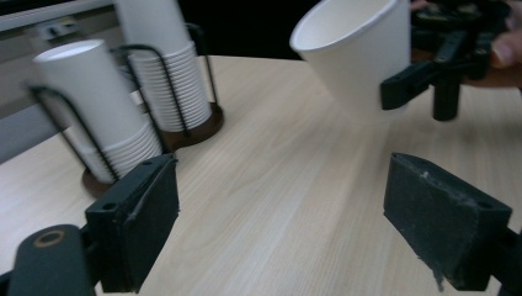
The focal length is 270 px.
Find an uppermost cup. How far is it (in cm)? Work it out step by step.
Pixel: (150, 17)
Endpoints: (122, 27), (185, 27)
Size in pixels = 185 - 122 = 63 px
True size ≈ 6.6 cm
Distance = focal length * true size / size in pixels = 270 * 6.6 / 63 = 28.3 cm
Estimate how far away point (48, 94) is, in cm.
21.1
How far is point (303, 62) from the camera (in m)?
0.533
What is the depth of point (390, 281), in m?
0.185
